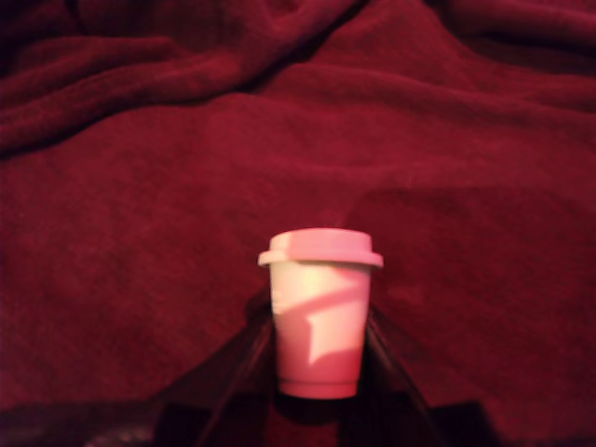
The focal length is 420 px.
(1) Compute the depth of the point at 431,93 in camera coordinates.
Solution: 19.6cm
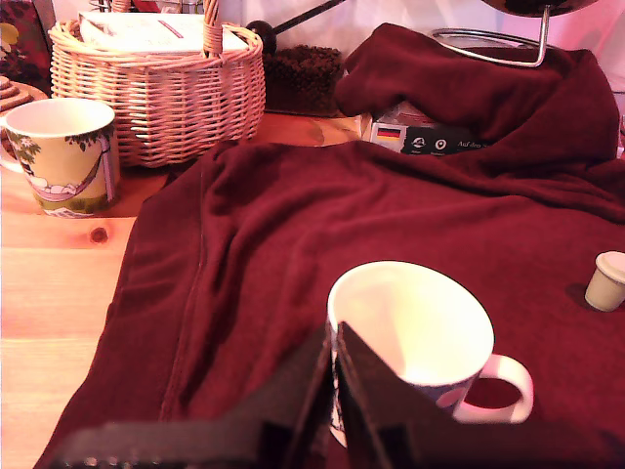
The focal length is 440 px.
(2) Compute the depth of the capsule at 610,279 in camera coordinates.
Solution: 29.2cm
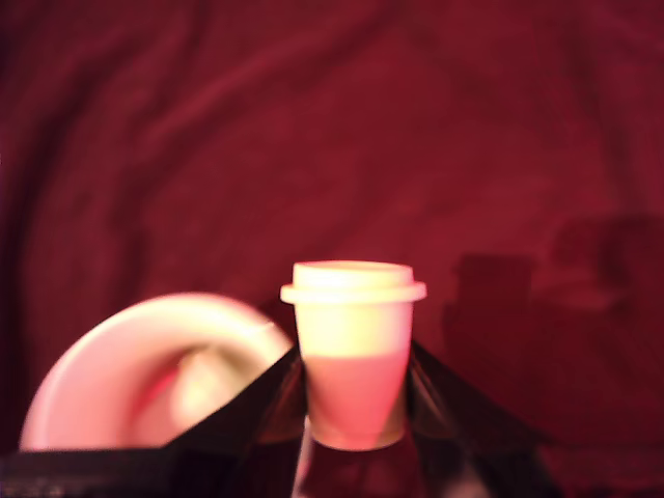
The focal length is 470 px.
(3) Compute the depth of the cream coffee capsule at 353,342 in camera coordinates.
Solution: 10.3cm
